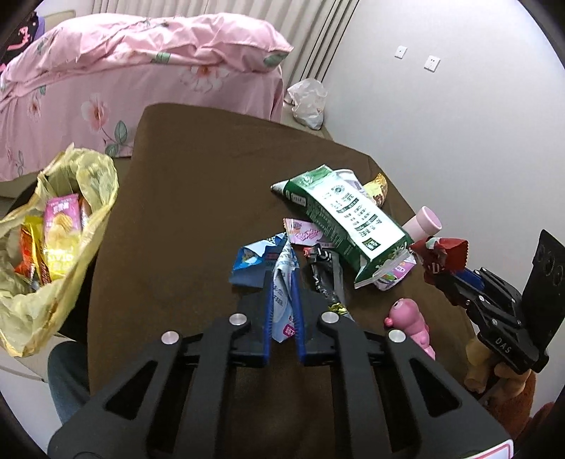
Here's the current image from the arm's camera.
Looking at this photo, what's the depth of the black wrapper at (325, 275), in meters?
0.185 m
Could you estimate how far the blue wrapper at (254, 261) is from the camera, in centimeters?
13.3 cm
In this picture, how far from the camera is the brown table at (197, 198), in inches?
8.3 in
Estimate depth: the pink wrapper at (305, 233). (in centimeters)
23.3 cm
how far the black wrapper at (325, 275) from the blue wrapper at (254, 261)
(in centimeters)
7.9 cm
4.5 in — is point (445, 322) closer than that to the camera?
no
